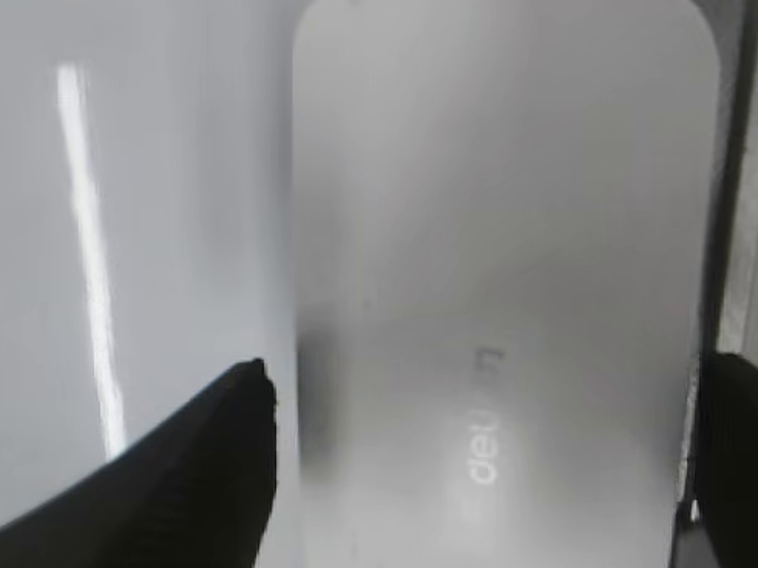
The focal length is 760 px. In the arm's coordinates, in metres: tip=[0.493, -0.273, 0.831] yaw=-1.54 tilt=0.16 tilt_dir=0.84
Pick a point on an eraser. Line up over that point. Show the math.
Eraser: pixel (502, 307)
Spot straight below the gripper: (484, 398)
Offset right in the image ≈ 0.002 m
Offset up in the image ≈ 0.015 m
Image right, in the arm's axes = (cos(yaw), sin(yaw)) = (cos(-1.54), sin(-1.54)) = (0.031, -1.000)
Image up, in the arm's axes = (-sin(yaw), cos(yaw)) = (1.000, 0.031)
Move = offset right × image right + offset up × image up = 0.002 × (0.031, -1.000) + 0.015 × (1.000, 0.031) = (0.015, -0.002) m
Goal = tip + move = (0.493, -0.273) + (0.015, -0.002) = (0.508, -0.275) m
Distance to move = √(0.015² + (-0.002)²) = 0.015 m
Lined up to begin with (within 0.02 m)? 0.015 < 0.02, so yes
